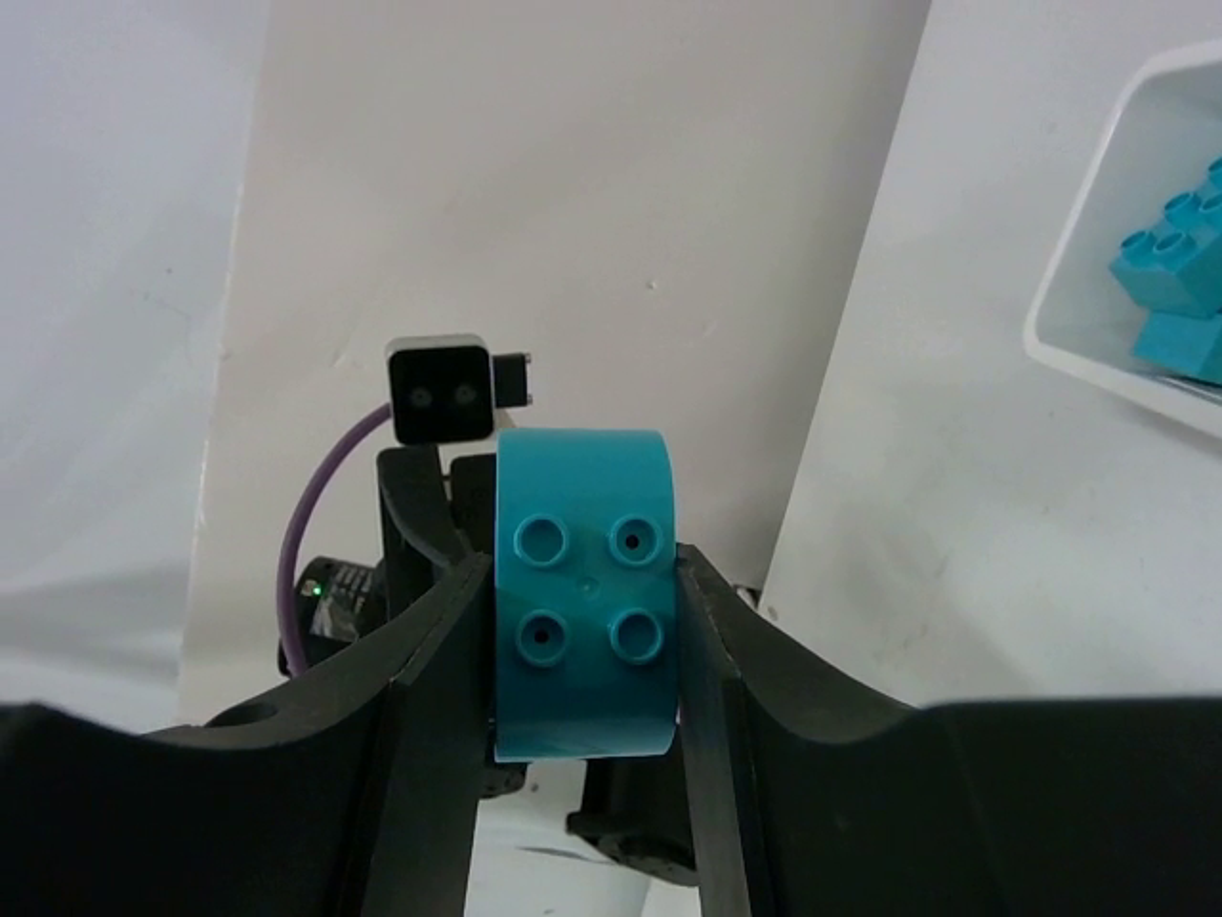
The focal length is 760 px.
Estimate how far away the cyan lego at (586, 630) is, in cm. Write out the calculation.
Actual size ≈ 5.7 cm
Edge pixels: (586, 432), (586, 757)
Apparent size = 757 − 432 = 325 px
Distance = focal length × actual size / apparent size = 760 × 5.7 / 325 = 13.3 cm
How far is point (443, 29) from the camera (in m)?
0.66
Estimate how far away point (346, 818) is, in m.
0.06
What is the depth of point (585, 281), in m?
0.71
